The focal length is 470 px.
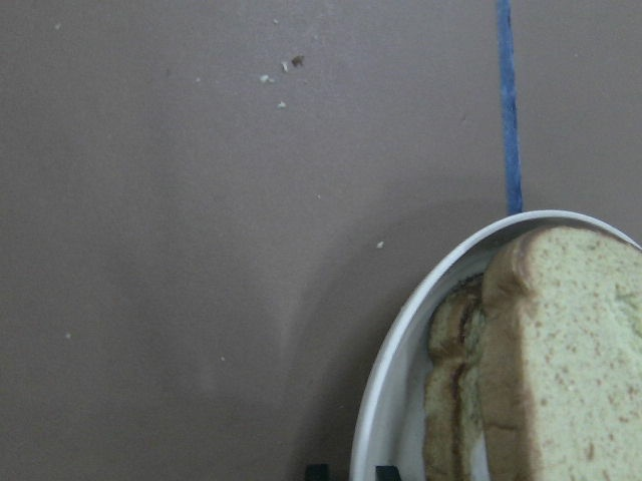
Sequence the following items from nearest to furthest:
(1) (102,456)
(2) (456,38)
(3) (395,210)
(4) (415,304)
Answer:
1. (1) (102,456)
2. (4) (415,304)
3. (3) (395,210)
4. (2) (456,38)

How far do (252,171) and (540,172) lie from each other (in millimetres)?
148

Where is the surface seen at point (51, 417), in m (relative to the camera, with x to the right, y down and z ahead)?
(-0.078, 0.051, 0.135)

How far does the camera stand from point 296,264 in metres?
0.172

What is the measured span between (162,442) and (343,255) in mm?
89

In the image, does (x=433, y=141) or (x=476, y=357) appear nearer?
(x=476, y=357)

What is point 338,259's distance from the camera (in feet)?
0.588

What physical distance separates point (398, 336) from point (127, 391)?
0.089 m

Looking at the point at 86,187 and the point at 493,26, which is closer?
the point at 86,187

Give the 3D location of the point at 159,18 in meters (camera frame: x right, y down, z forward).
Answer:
(-0.056, -0.078, 0.162)

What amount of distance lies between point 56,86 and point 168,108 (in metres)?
0.034

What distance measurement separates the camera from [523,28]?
23.9cm

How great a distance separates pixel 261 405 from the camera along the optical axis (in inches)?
6.31

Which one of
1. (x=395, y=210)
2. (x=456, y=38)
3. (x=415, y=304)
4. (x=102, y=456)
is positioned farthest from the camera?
(x=456, y=38)

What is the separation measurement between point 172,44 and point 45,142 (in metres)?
0.054

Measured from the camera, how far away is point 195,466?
150 mm

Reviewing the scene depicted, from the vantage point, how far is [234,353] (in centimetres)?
15.9

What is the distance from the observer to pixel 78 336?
14.0 cm

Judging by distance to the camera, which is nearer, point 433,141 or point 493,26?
point 433,141

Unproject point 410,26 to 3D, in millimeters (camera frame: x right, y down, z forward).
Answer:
(40, -97, 208)

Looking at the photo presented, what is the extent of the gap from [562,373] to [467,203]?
0.087 metres

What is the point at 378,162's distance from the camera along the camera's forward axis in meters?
0.192

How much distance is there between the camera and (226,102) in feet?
0.552
